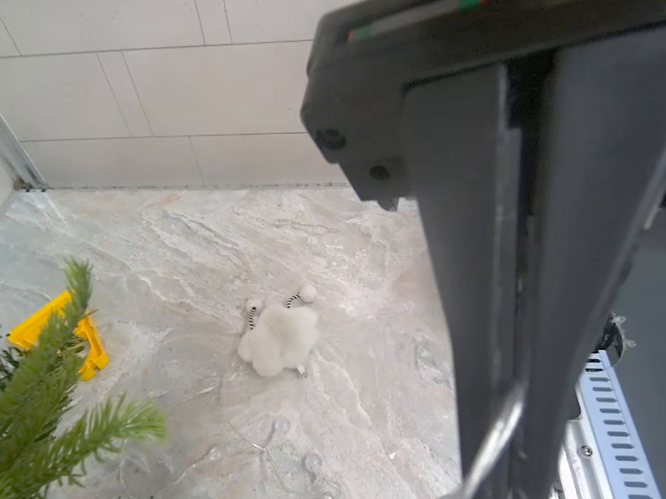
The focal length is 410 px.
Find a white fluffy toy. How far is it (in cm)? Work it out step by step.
Pixel: (281, 334)
Opposite edges: (247, 329), (317, 331)
Apparent span = sqrt((317 - 247)^2 + (331 - 329)^2) = 70 px
True span ≈ 8.1 cm
Distance = focal length * true span / apparent span = 410 * 8.1 / 70 = 47.4 cm
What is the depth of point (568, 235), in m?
0.071
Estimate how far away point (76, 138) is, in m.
0.676
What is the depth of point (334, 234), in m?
0.585
